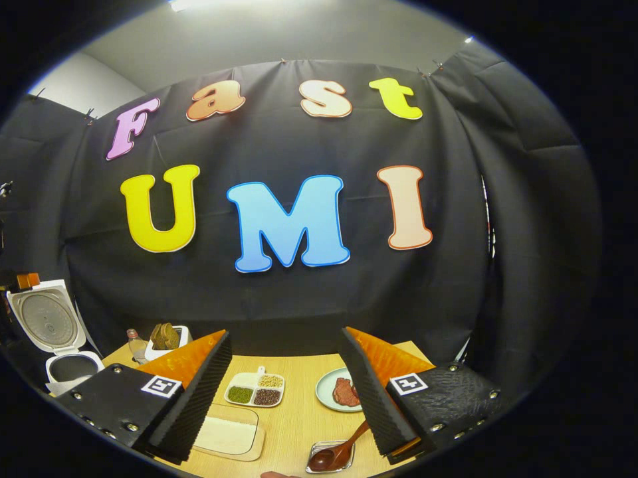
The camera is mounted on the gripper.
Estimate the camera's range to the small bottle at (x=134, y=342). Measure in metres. 0.356
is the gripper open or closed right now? The gripper is open.
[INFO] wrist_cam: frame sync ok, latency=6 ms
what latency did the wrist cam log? The logged latency was 6 ms.
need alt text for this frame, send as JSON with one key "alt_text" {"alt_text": "Fisheye view past two gripper fingers of a wooden table with food and dishes, in front of a black curtain with colourful letters reading Fast UMI"}
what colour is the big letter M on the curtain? The letter M is blue.
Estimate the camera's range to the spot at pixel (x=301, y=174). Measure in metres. 0.651
